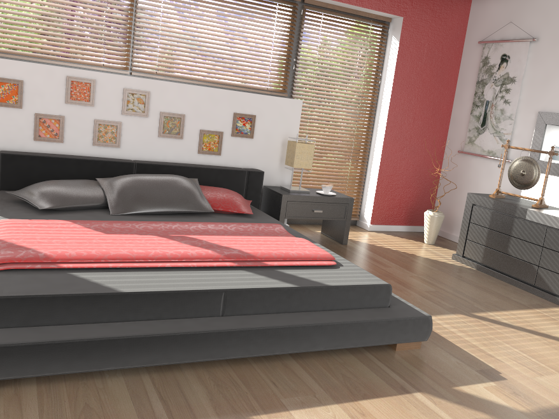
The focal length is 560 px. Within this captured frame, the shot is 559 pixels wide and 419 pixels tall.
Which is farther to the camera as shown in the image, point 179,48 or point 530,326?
point 179,48

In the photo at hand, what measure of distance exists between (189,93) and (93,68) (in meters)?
0.76

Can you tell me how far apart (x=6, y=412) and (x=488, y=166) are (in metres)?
4.65

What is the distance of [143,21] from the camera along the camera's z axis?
15.0ft

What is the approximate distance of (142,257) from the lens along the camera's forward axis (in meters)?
2.69

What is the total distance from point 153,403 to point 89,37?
10.9 feet

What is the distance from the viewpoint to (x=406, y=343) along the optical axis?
2.86 m

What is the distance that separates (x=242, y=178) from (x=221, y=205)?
0.68 metres

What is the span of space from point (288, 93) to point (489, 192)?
2.14 meters

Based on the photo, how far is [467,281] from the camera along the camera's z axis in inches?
169

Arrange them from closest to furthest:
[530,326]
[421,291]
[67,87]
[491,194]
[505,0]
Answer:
[530,326]
[421,291]
[67,87]
[491,194]
[505,0]

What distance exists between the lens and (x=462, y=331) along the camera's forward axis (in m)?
3.23

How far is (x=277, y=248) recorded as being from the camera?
3.13 metres

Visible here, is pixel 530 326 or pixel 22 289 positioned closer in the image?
pixel 22 289

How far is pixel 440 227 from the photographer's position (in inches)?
234

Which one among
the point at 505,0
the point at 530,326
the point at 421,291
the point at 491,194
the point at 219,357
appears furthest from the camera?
the point at 505,0

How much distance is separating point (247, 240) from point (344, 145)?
2.66 metres

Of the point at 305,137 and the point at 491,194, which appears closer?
the point at 491,194

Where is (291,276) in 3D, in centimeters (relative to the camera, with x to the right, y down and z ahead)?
(6, 34, 283)

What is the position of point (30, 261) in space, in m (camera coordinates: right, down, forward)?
(-1.08, 0.23, 2.46)

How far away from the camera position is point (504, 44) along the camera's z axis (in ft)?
17.2

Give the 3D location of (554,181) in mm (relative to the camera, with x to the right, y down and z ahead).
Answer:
(2320, -236, 4708)

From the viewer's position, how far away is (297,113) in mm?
5000
